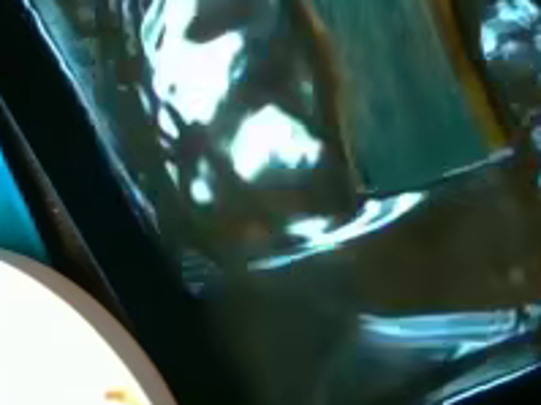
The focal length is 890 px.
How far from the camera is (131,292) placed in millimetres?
361

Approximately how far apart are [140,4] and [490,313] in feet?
0.57

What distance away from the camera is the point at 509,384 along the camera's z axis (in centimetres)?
33.5

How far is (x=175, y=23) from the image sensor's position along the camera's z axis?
1.083ft

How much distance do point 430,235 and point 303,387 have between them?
0.269 feet

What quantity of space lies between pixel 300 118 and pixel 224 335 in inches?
3.74

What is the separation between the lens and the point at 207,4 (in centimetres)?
32.5

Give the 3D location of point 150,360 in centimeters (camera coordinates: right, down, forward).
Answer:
(-4.8, 6.2, 36.5)

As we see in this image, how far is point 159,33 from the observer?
0.33m

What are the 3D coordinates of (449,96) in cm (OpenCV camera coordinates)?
(6.4, -3.8, 31.2)

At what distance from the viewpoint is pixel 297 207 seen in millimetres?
338

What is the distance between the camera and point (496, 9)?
0.987 ft

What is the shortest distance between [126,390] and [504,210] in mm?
162

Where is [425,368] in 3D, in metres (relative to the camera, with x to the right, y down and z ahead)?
(0.058, 0.061, 0.344)

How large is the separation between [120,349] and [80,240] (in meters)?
0.05

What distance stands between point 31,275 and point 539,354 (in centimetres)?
19.7

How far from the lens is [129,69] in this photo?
13.38 inches

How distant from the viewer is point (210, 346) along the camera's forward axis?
364 millimetres
